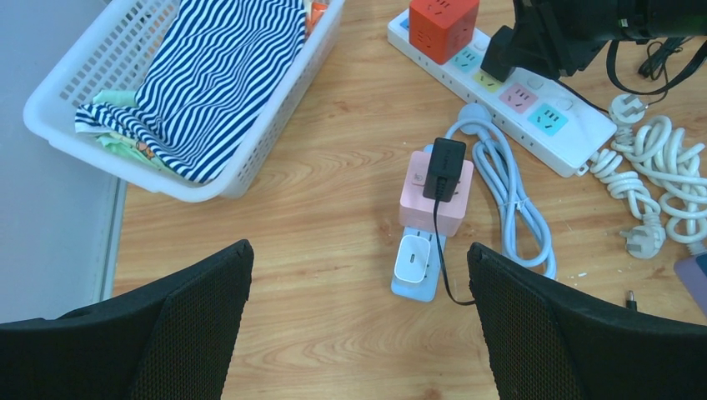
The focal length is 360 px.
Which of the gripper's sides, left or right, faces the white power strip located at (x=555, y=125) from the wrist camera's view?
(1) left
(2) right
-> 2
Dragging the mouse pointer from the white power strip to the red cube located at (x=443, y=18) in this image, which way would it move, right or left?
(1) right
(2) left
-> 2
